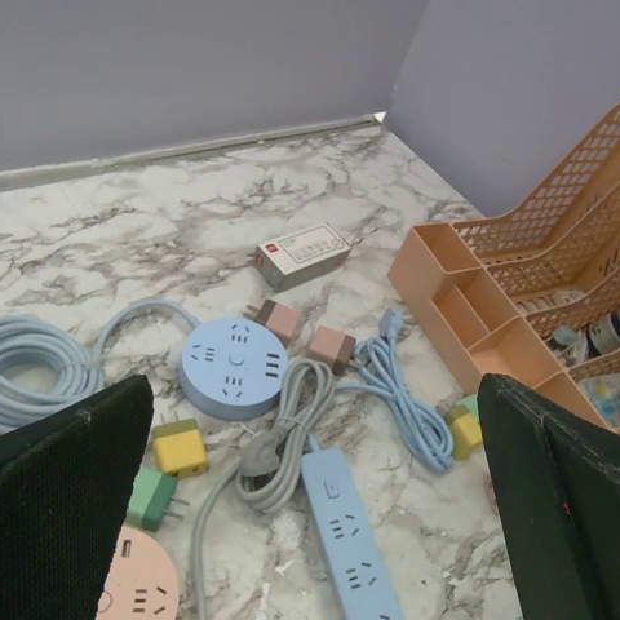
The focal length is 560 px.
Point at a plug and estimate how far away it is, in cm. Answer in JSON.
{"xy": [153, 485], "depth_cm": 46.0}
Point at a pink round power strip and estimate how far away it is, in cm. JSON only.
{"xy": [141, 594], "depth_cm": 40.4}
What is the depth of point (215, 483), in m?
0.505
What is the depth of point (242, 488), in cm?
48.6
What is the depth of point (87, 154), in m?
0.733
